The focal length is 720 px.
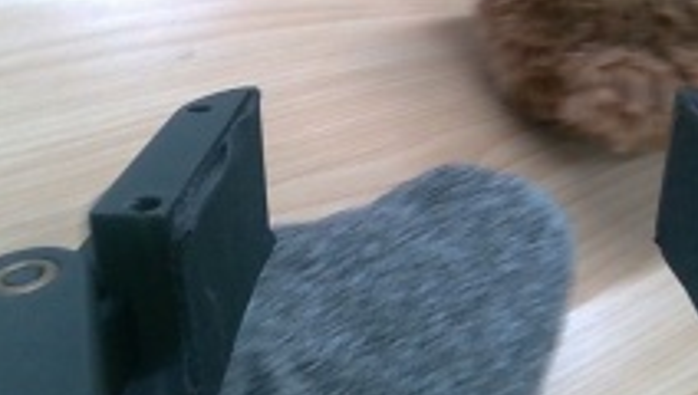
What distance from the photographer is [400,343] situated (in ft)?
0.62

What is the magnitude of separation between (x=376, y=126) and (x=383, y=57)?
41 millimetres

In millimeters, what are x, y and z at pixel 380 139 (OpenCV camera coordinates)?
(13, -22, 271)

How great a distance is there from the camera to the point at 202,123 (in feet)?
0.32

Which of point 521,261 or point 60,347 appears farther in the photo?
point 521,261

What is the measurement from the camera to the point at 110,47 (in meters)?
0.27

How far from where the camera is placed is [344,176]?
25.7 cm

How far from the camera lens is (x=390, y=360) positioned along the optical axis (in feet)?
0.61

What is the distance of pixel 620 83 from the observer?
0.25 metres

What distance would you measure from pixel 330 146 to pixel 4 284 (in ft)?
0.63

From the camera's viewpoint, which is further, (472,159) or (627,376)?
(472,159)

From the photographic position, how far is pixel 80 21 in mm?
276

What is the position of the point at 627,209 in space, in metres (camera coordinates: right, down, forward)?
(0.112, 0.005, 0.278)

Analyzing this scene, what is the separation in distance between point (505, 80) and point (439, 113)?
0.03 metres

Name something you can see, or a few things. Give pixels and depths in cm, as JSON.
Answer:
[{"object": "grey cloth", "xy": [383, 363], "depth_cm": 18.6}]

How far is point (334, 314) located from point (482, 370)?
4.2 cm

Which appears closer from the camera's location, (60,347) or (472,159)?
(60,347)

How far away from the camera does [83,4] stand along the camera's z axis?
282mm
